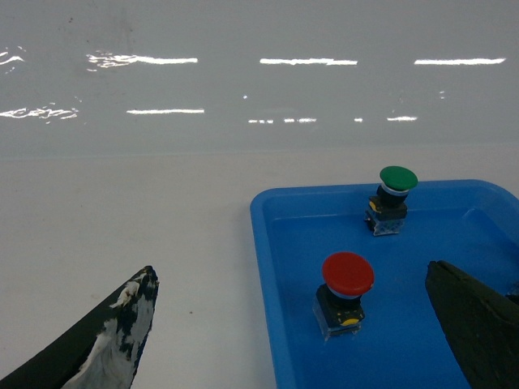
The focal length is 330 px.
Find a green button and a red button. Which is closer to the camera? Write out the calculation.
Green button: at (397, 177), depth ≈ 33.9 cm
Red button: at (349, 275), depth ≈ 23.8 cm
Depths: 23.8 < 33.9
Answer: red button
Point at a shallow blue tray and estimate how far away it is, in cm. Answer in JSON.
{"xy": [460, 222], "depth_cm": 40.4}
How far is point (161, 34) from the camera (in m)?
0.450
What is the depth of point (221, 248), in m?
0.355
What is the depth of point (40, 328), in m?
0.279
